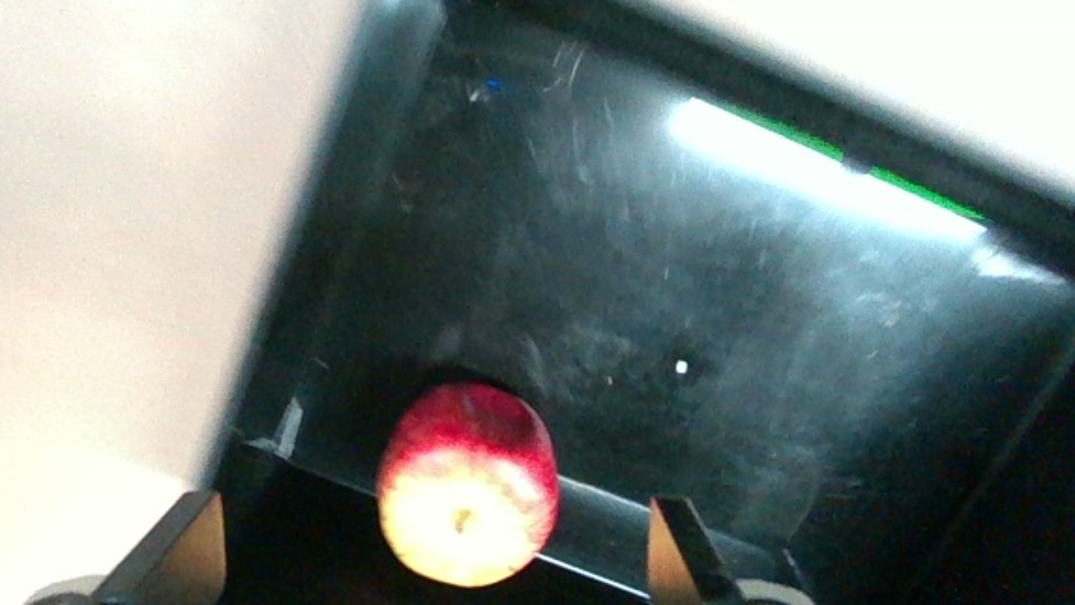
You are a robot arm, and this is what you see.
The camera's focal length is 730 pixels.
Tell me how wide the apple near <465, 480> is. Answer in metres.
about 0.064 metres
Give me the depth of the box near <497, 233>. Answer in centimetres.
about 29.0 centimetres
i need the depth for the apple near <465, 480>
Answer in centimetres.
about 24.8 centimetres
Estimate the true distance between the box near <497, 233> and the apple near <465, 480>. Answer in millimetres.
about 96 millimetres
